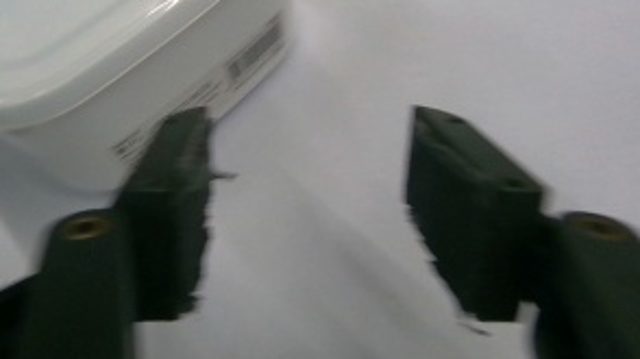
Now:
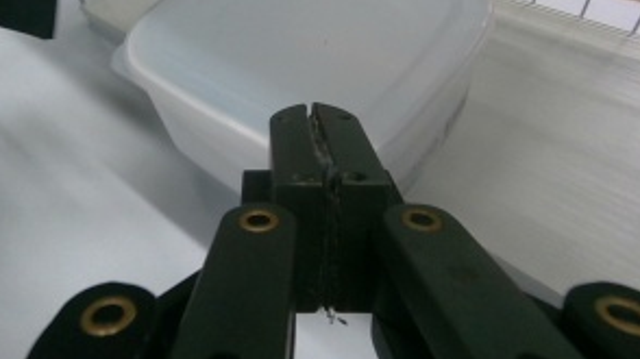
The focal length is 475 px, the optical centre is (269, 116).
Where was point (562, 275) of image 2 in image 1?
out of view
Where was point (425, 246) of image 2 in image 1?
on the gripper
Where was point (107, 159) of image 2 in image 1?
out of view
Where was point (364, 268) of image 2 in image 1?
on the gripper
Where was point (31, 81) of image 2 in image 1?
out of view
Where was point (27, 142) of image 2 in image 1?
out of view
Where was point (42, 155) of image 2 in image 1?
out of view
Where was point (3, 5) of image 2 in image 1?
out of view
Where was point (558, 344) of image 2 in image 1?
on the gripper
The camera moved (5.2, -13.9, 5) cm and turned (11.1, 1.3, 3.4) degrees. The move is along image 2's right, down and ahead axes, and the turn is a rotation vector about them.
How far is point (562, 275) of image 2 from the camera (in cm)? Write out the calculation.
Same point in image 1: out of view, so can't triangulate
Depth by eye ≈ 16.8 cm
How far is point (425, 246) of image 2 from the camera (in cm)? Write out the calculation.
Same point in image 1: it moves with the camera, so can't triangulate
Depth by eye ≈ 6.5 cm
